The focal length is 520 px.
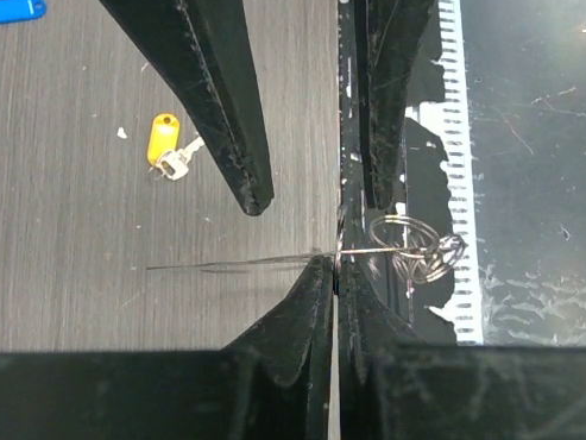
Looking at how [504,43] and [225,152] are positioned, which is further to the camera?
[504,43]

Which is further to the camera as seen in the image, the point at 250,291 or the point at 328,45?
the point at 328,45

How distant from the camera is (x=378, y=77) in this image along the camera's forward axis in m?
0.10

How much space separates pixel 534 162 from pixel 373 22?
1.510 feet

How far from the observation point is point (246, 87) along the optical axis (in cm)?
11.6

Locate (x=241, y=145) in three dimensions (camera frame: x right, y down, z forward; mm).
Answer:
(-11, -16, 110)

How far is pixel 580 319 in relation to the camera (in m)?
0.46

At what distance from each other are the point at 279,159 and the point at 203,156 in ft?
0.22

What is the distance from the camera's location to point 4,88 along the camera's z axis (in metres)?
0.45

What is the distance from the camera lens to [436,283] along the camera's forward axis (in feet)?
1.50

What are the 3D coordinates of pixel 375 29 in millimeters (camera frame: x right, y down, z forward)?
(15, -34, 89)

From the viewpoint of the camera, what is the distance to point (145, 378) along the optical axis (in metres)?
0.04

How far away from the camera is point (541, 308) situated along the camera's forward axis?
462 mm

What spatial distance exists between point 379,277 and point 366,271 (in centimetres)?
1.3

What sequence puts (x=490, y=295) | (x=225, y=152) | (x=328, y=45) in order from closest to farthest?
(x=225, y=152) → (x=490, y=295) → (x=328, y=45)

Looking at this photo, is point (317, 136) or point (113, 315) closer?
point (113, 315)

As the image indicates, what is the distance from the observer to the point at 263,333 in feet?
0.30

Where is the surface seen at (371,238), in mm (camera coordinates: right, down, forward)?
(72, 16, 460)

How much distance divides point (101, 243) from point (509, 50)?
0.43 meters

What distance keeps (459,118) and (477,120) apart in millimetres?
19

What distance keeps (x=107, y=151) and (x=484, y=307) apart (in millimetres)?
360

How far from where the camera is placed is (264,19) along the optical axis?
1.603ft

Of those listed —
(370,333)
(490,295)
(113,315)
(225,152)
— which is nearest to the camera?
(370,333)
